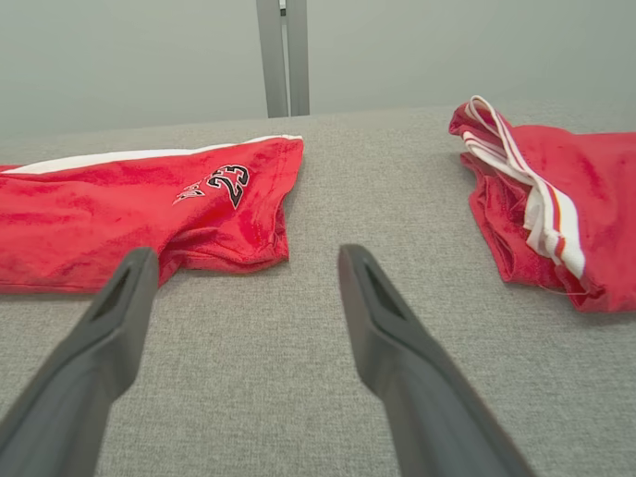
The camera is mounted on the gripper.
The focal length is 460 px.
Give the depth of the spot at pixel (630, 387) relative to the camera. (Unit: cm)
22.7 cm

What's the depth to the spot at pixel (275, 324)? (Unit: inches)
9.7 in

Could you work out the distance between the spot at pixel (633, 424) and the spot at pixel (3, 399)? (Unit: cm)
29.0 cm

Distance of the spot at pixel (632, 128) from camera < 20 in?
Yes

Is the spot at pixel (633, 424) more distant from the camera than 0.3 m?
No

